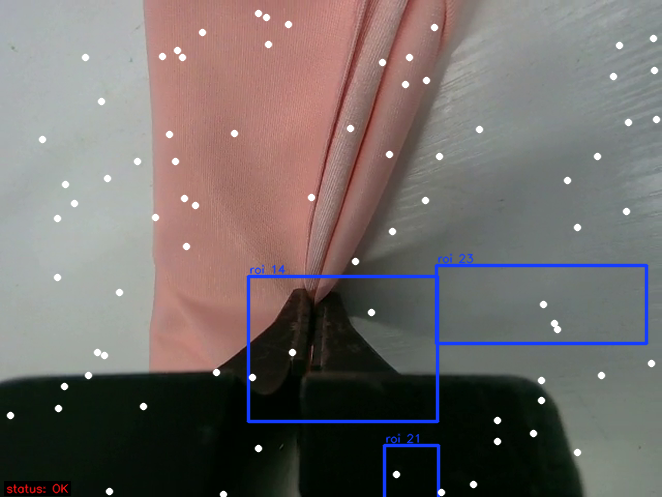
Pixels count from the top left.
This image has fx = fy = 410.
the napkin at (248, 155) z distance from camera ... 13.6 cm
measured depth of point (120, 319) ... 20.6 cm
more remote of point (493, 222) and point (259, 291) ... point (259, 291)
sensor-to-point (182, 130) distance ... 14.4 cm
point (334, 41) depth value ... 11.1 cm
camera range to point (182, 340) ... 18.4 cm
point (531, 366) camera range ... 13.0 cm
